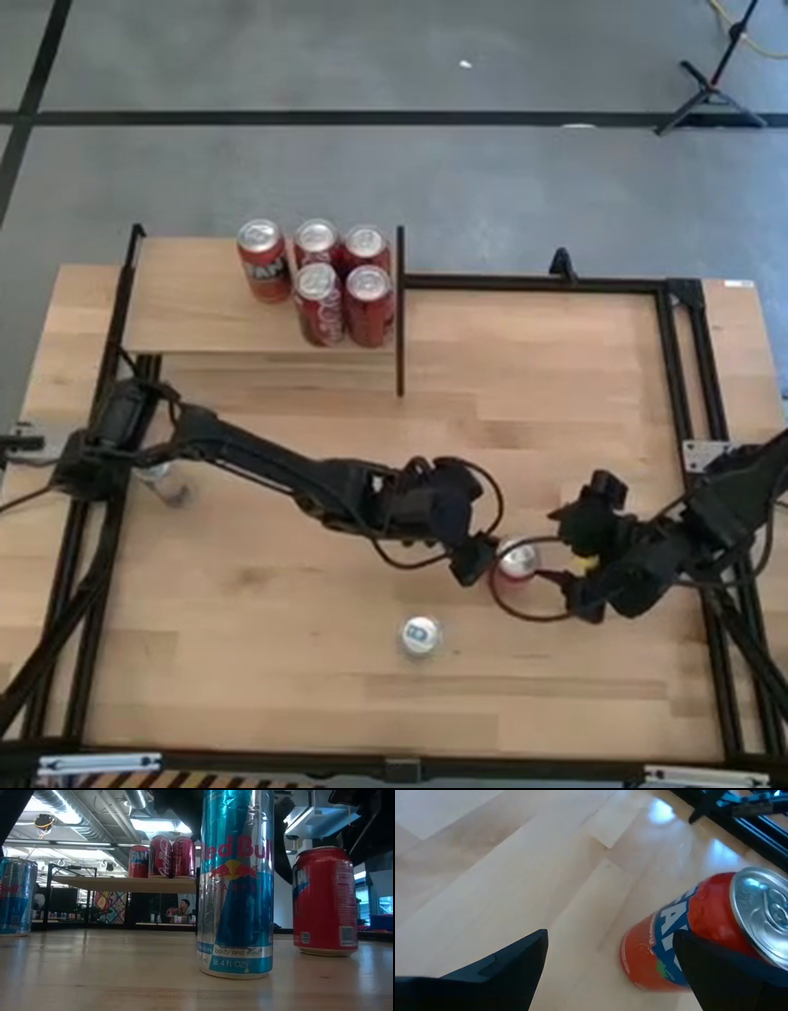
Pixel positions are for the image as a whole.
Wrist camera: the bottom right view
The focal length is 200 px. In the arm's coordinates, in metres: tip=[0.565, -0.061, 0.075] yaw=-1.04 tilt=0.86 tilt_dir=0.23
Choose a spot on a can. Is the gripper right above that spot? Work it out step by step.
Can: at (702, 934)
Going straight down, the gripper lands at: (576, 960)
Gap right in the image ≈ 0.038 m
Gap up in the image ≈ -0.002 m
Image right, in the arm's axes = (cos(yaw), sin(yaw)) = (cos(-1.04), sin(-1.04)) = (0.506, -0.862)
Image up, in the arm's axes = (-sin(yaw), cos(yaw)) = (0.862, 0.506)
Move = gap right × image right + gap up × image up = 0.038 × (0.506, -0.862) + (-0.002) × (0.862, 0.506) = (0.018, -0.034) m
New position = tip + move = (0.565, -0.061) + (0.018, -0.034) = (0.583, -0.095) m
Distance to move = √(0.018² + (-0.034)²) = 0.038 m
Lined up (within 0.02 m)? 0.038 ≥ 0.02, so no
